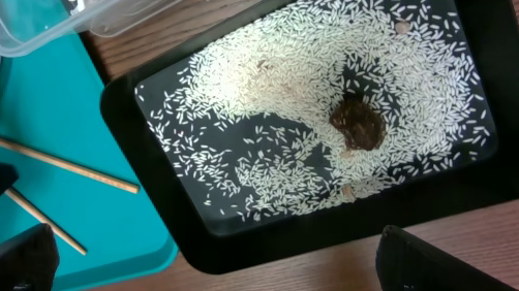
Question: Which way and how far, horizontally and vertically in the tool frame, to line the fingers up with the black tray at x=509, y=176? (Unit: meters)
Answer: 0.212 m to the right / 0.066 m down

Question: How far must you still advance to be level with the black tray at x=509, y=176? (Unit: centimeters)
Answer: 13.2 cm

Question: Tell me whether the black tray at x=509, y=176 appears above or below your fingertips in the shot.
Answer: above

